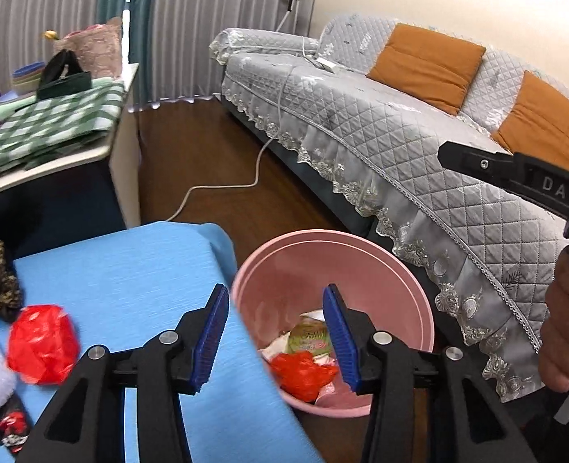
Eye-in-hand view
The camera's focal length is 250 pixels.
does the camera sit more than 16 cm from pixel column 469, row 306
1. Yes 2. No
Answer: 1
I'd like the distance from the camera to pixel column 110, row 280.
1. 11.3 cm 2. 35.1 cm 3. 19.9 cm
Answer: 3
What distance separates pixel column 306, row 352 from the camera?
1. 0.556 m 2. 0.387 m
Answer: 2
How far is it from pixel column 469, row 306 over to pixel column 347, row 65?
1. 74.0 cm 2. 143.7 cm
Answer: 2
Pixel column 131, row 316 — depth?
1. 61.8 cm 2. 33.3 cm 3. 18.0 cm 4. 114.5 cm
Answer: 3
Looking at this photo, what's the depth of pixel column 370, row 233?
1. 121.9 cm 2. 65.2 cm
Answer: 2
